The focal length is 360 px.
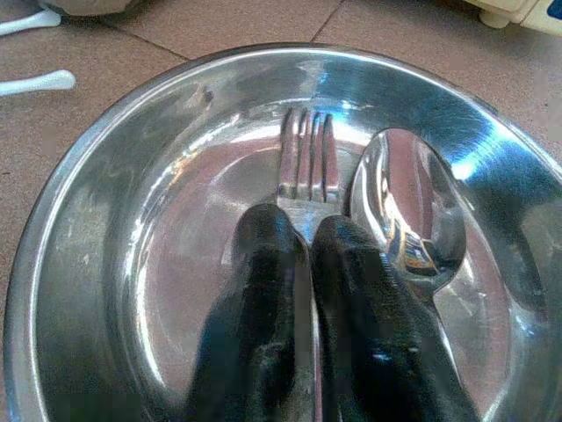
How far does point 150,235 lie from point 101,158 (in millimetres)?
31

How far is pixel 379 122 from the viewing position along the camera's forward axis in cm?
15.4

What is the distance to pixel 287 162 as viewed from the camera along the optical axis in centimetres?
14.3

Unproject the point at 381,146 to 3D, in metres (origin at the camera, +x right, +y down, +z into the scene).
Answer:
(0.041, -0.026, 0.145)

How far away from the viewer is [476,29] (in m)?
0.217

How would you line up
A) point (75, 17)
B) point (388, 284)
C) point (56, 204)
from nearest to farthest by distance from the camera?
point (388, 284) → point (56, 204) → point (75, 17)

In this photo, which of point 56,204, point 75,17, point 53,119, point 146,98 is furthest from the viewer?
point 75,17

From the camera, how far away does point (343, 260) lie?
2.90 inches

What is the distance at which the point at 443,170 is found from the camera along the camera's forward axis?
14.6 centimetres

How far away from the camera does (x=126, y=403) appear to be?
9.5cm

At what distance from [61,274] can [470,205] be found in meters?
0.149

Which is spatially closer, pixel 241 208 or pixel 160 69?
pixel 241 208

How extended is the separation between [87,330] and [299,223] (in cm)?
7.2

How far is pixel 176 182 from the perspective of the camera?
5.39 inches

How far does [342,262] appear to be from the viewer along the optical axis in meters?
0.074

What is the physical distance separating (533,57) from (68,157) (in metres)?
0.254

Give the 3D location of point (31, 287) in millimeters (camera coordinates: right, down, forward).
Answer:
(-61, 19, 86)

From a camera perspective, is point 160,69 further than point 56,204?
Yes

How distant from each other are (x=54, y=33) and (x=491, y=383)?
230mm

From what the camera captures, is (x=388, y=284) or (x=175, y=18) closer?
(x=388, y=284)

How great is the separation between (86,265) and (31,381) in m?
0.035

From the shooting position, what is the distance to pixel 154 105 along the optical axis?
0.121 metres

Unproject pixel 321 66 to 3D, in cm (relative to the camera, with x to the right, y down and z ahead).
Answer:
(1.7, -6.0, 14.6)
